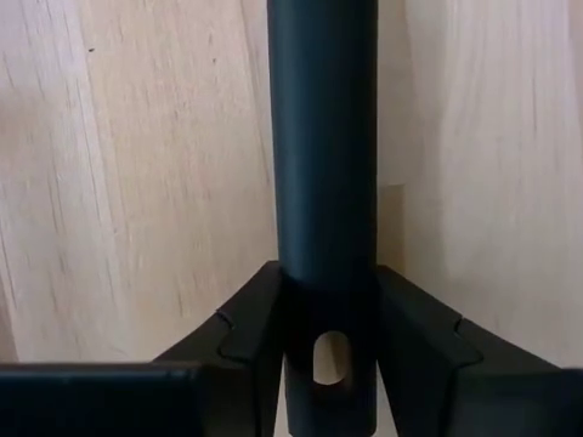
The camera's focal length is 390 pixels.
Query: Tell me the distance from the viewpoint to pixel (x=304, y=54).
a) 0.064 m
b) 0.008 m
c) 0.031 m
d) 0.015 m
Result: a
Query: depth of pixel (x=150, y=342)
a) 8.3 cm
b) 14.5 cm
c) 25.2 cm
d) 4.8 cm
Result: a
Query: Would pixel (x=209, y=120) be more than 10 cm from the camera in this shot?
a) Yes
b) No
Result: b
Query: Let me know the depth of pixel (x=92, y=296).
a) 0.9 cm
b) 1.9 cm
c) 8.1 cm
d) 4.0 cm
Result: c
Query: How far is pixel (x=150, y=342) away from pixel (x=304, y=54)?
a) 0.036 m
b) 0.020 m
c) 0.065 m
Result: c
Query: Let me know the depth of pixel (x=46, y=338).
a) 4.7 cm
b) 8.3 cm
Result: b
